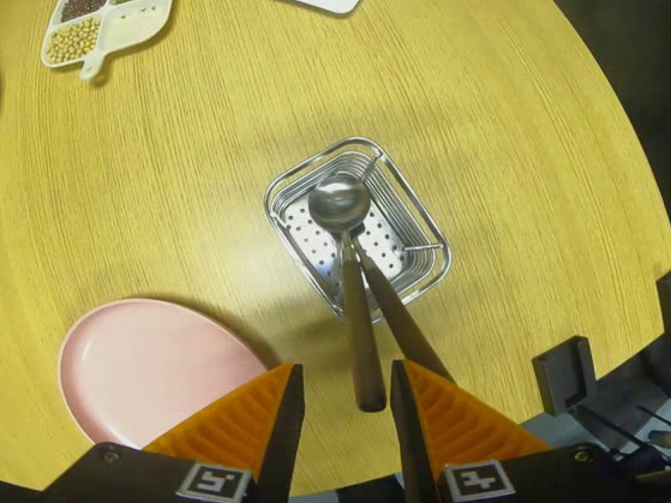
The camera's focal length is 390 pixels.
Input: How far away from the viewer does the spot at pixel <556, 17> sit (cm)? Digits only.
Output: 31.4
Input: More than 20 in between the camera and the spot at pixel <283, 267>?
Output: No.
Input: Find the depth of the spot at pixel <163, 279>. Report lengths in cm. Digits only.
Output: 29.3
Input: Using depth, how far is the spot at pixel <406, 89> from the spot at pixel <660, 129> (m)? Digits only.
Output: 0.463
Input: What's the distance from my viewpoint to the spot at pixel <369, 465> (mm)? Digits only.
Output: 296
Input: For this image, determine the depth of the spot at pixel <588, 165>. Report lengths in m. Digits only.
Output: 0.308
